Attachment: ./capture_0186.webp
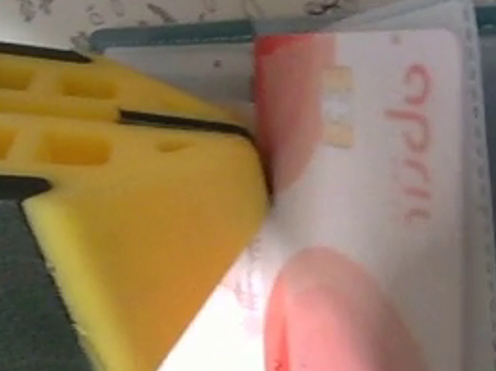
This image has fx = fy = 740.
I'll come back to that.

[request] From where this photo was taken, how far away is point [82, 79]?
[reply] about 13.1 cm
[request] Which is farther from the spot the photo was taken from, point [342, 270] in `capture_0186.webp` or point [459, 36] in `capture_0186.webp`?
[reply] point [342, 270] in `capture_0186.webp`
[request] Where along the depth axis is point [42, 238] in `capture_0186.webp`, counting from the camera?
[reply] about 9.4 cm
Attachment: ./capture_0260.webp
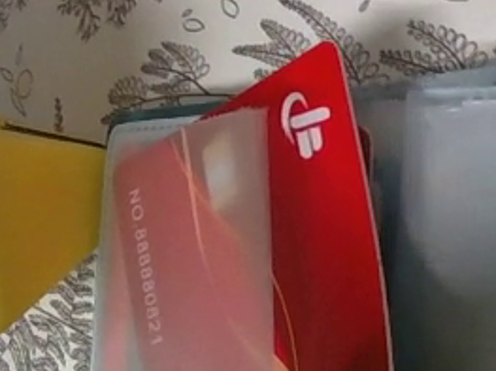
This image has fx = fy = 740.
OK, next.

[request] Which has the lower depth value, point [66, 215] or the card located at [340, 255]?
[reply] the card located at [340, 255]
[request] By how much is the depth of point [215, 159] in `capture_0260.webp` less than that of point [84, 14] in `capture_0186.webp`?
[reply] 7.0 cm
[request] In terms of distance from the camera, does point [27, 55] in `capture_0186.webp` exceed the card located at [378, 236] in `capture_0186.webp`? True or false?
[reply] true
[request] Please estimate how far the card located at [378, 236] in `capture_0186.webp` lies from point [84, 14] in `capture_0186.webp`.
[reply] about 11.4 cm
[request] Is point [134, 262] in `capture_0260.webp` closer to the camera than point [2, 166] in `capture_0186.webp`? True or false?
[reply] false
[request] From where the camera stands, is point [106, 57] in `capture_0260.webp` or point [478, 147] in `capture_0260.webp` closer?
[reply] point [478, 147] in `capture_0260.webp`
